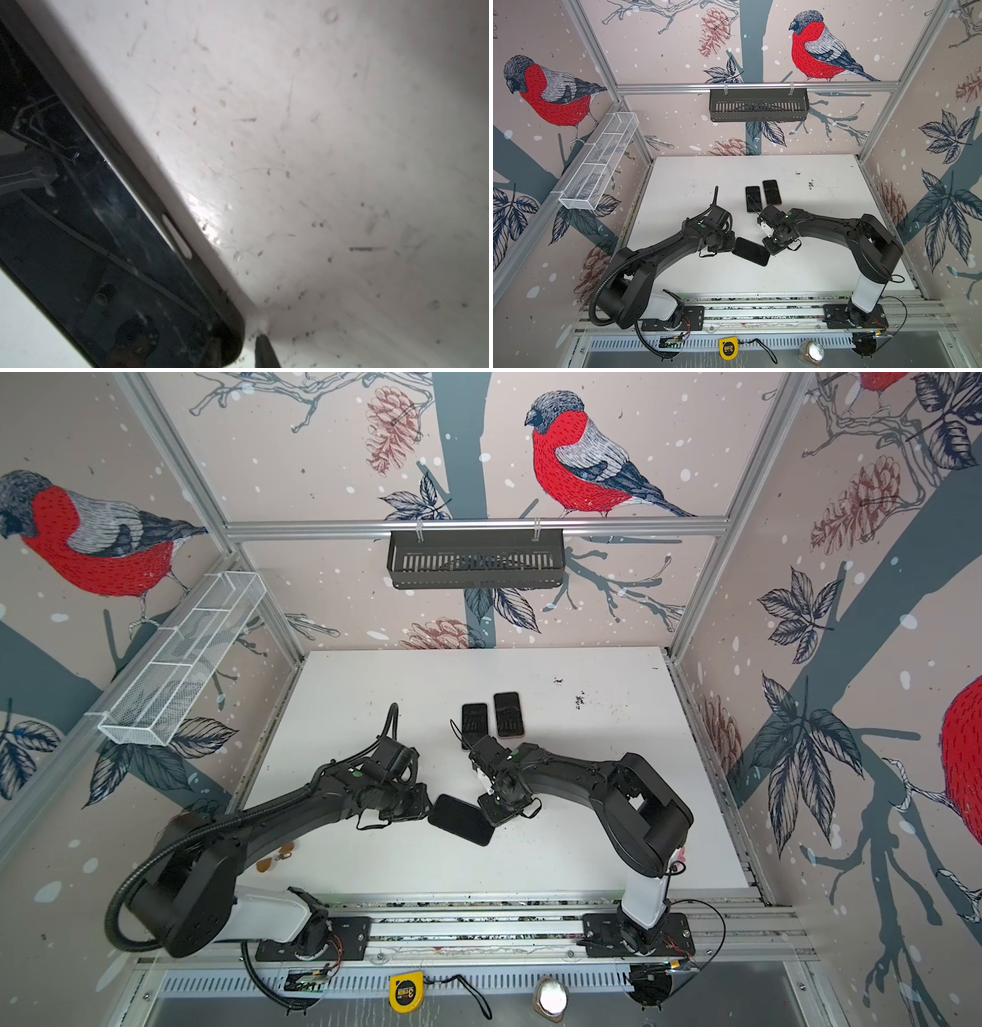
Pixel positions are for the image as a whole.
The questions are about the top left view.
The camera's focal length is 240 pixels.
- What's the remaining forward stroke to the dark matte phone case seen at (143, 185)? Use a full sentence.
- Only counting the approach direction, the dark matte phone case seen at (143, 185) is forward of the fingertip plane by 1.8 centimeters.
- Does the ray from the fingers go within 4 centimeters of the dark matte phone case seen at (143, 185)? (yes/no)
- No.
